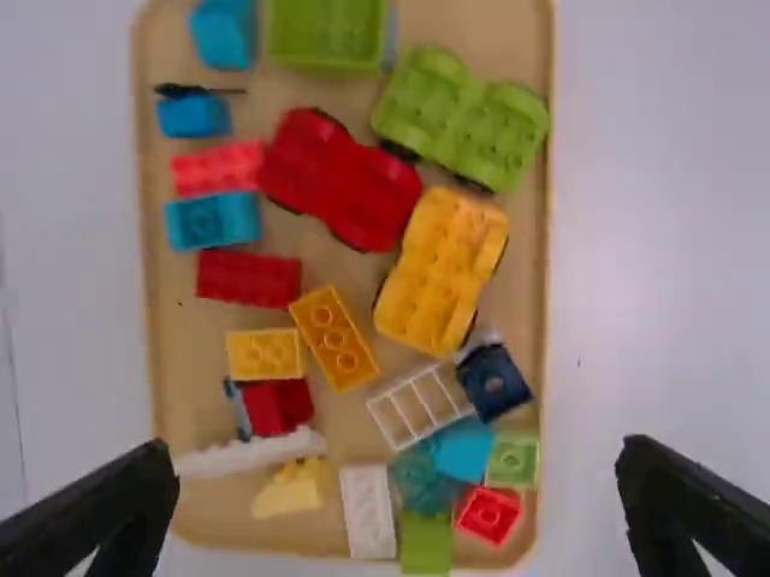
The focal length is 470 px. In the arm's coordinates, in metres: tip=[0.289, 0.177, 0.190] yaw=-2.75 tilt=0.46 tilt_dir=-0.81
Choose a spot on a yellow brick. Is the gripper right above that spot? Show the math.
Yellow brick: pixel (341, 349)
Where the gripper would land: (453, 342)
Offset right in the image ≈ -0.072 m
Offset up in the image ≈ -0.006 m
Image right, in the arm's axes = (cos(yaw), sin(yaw)) = (cos(-2.75), sin(-2.75)) = (-0.924, -0.382)
Image up, in the arm's axes = (-sin(yaw), cos(yaw)) = (0.382, -0.924)
Move = offset right × image right + offset up × image up = -0.072 × (-0.924, -0.382) + (-0.006) × (0.382, -0.924) = (0.064, 0.033) m
Target = tip + move = (0.289, 0.177) + (0.064, 0.033) = (0.353, 0.210) m
Length of the move = √(0.064² + 0.033²) = 0.072 m
Lined up (within 0.02 m)? 0.072 ≥ 0.02, so no
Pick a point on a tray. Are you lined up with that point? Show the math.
Tray: pixel (501, 36)
Where the gripper would land: (453, 342)
Offset right in the image ≈ 0.029 m
Offset up in the image ≈ 0.186 m
Image right, in the arm's axes = (cos(yaw), sin(yaw)) = (cos(-2.75), sin(-2.75)) = (-0.924, -0.382)
Image up, in the arm's axes = (-sin(yaw), cos(yaw)) = (0.382, -0.924)
Move = offset right × image right + offset up × image up = 0.029 × (-0.924, -0.382) + 0.186 × (0.382, -0.924) = (0.044, -0.183) m
Target = tip + move = (0.289, 0.177) + (0.044, -0.183) = (0.333, -0.006) m
Length of the move = √(0.044² + (-0.183)²) = 0.188 m
Lined up (within 0.02 m)? 0.188 ≥ 0.02, so no
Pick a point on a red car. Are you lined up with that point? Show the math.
Red car: pixel (335, 179)
Where the gripper would land: (453, 342)
Offset right in the image ≈ -0.071 m
Offset up in the image ≈ 0.098 m
Image right, in the arm's axes = (cos(yaw), sin(yaw)) = (cos(-2.75), sin(-2.75)) = (-0.924, -0.382)
Image up, in the arm's axes = (-sin(yaw), cos(yaw)) = (0.382, -0.924)
Move = offset right × image right + offset up × image up = -0.071 × (-0.924, -0.382) + 0.098 × (0.382, -0.924) = (0.103, -0.063) m
Target = tip + move = (0.289, 0.177) + (0.103, -0.063) = (0.392, 0.114) m
Length of the move = √(0.103² + (-0.063)²) = 0.121 m
Lined up (within 0.02 m)? 0.121 ≥ 0.02, so no
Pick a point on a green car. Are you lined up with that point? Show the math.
Green car: pixel (483, 129)
Where the gripper would land: (453, 342)
Offset right in the image ≈ 0.018 m
Offset up in the image ≈ 0.125 m
Image right, in the arm's axes = (cos(yaw), sin(yaw)) = (cos(-2.75), sin(-2.75)) = (-0.924, -0.382)
Image up, in the arm's axes = (-sin(yaw), cos(yaw)) = (0.382, -0.924)
Move = offset right × image right + offset up × image up = 0.018 × (-0.924, -0.382) + 0.125 × (0.382, -0.924) = (0.031, -0.122) m
Target = tip + move = (0.289, 0.177) + (0.031, -0.122) = (0.320, 0.055) m
Length of the move = √(0.031² + (-0.122)²) = 0.126 m
Lined up (within 0.02 m)? 0.126 ≥ 0.02, so no
